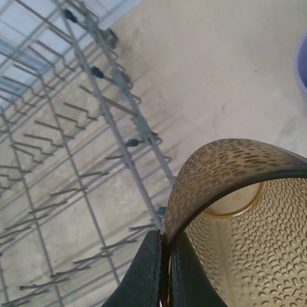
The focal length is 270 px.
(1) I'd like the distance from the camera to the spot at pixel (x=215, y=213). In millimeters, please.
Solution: 154 mm
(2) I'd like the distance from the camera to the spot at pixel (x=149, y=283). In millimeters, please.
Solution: 63 mm
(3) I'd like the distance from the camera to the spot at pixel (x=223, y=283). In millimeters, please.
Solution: 123 mm
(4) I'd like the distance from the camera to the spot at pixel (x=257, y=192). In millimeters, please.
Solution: 151 mm
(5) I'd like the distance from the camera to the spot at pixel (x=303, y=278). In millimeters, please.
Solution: 111 mm
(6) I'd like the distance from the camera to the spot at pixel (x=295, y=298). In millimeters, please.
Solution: 108 mm
